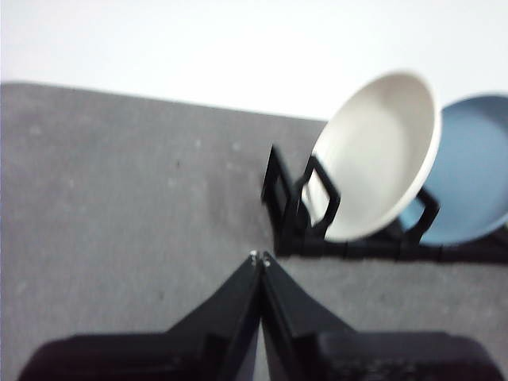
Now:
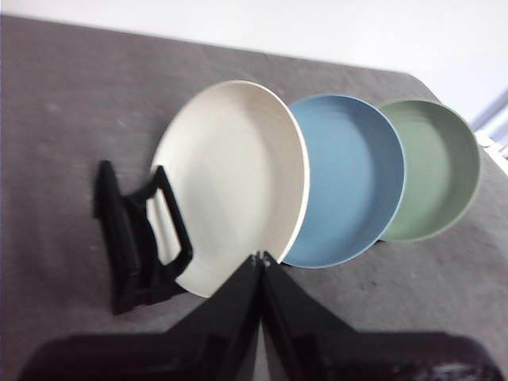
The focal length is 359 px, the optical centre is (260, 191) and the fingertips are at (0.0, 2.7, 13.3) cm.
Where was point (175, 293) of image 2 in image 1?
[323, 247]
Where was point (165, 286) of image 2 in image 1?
[316, 242]
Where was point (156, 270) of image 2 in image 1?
[308, 230]
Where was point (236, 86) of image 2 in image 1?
[383, 79]
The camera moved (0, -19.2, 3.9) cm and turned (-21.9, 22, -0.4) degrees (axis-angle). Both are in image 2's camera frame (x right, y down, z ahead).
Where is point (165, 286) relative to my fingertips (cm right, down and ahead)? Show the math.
Same point in image 1: (316, 242)
Lens distortion: small
Without the rotation = (316, 242) rotated by (21.9, -22, 0.4) degrees = (174, 101)
Shift in y = 101 - 286 = -185 px
Pixels from centre = 101 - 191 = -90 px
Depth = (focal length * move down - pixels from centre * move ahead) / shift = (359 * (-19.2) - (-90) * 3.9) / (-185) = (-6892.8 - (-351)) / (-185) = -6541.8 / (-185) = 35.4 cm
Right of the camera = (x - centre x) * depth / focal length = (165 - 260) * 35.4 / 359 = -9.4 cm
Down from the camera = (y - centre y) * depth / focal length = (286 - 191) * 35.4 / 359 = 9.4 cm
From the fingertips = (right, down, depth) - fingertips = (-9.4, 9.4, 35.4) - (0.0, 2.7, 13.3) = (-9.4, 6.7, 22.1) cm
If I closed now, would that point be between the fingertips? no
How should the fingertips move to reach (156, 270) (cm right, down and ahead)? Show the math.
Same point in image 1: (308, 230)
Lens distortion: small
Without the rotation = (308, 230) rotated by (21.9, -22, 0.4) degrees = (166, 87)
Shift in y = 87 - 270 = -183 px
Pixels from centre = 87 - 191 = -104 px
Depth = (focal length * move down - pixels from centre * move ahead) / shift = (359 * (-19.2) - (-104) * 3.9) / (-183) = (-6892.8 - (-405.6)) / (-183) = -6487.2 / (-183) = 35.4 cm
Right of the camera: about -10.1 cm
Down from the camera: about 7.8 cm
From the fingertips = (right, down, depth) - fingertips = (-10.1, 7.8, 35.4) - (0.0, 2.7, 13.3) = (-10.1, 5.1, 22.1) cm
If I closed now, would that point be between the fingertips? no
